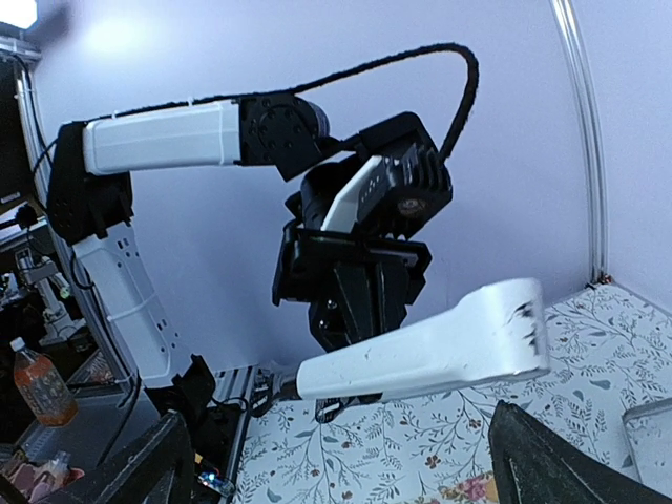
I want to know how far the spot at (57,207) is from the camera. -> Approx. 29.6 centimeters
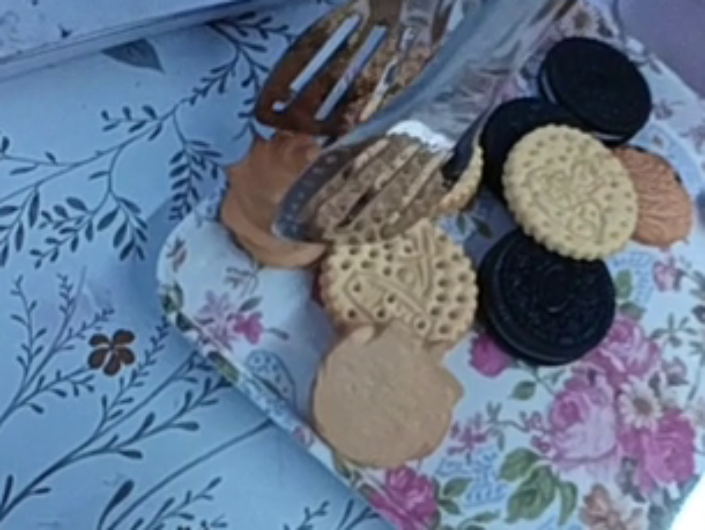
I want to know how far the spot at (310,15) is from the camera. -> Approx. 28.8 centimeters
